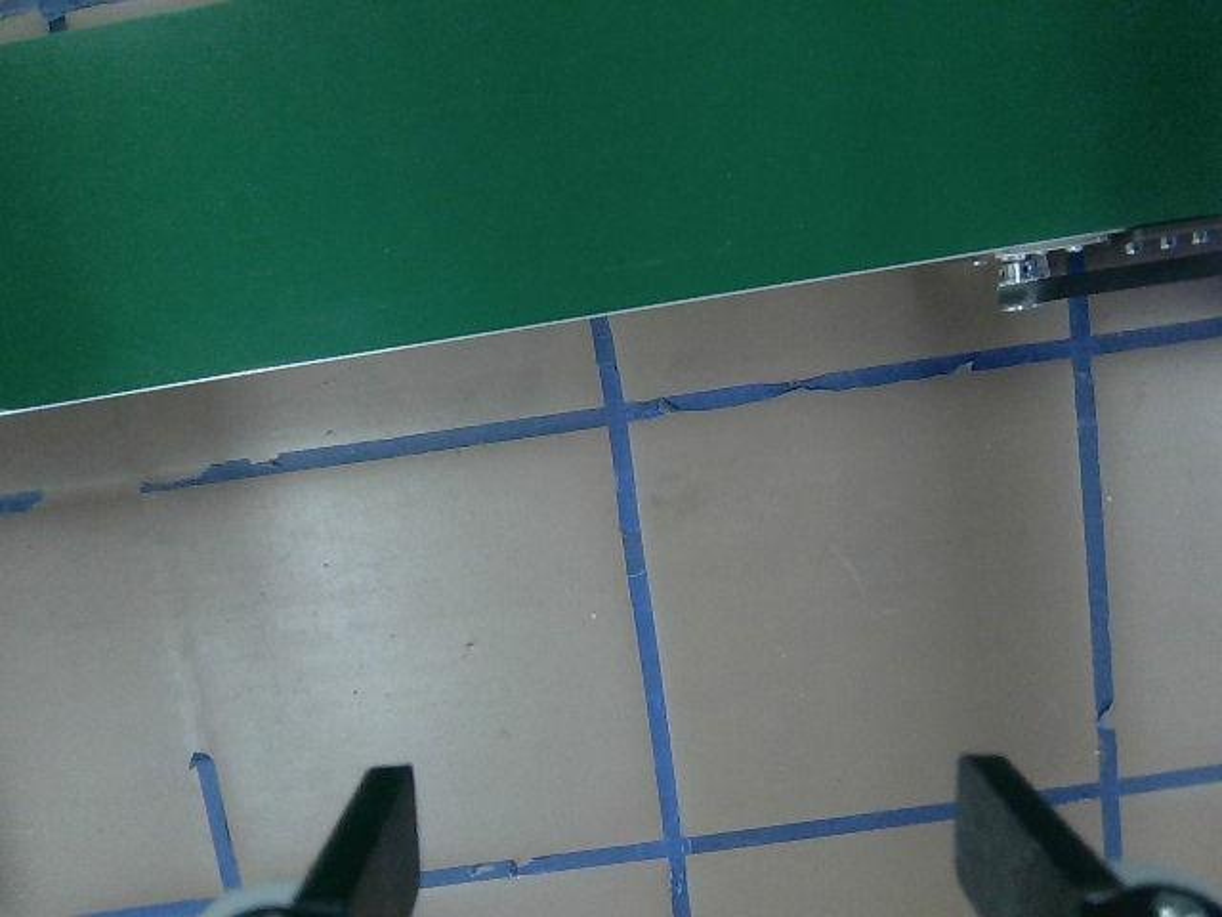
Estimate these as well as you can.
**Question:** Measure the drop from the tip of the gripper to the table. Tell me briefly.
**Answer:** I'd estimate 30.1 centimeters.

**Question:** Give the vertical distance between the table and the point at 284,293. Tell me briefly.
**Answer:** It's 7.3 centimeters up.

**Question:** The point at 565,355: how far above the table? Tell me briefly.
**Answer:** Its height is 0.0 centimeters.

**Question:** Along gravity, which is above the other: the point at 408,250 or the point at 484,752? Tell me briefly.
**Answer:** It's the point at 408,250.

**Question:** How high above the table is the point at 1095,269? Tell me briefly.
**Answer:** Its height is 5.6 centimeters.

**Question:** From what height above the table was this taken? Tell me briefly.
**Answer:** It's 45.1 centimeters up.

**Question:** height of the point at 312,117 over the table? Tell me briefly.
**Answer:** Its height is 7.0 centimeters.

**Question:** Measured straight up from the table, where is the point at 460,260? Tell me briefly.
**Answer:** Its height is 7.3 centimeters.

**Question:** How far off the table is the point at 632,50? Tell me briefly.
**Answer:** It's 7.0 centimeters up.

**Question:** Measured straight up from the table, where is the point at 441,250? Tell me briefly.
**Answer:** It's 7.3 centimeters up.

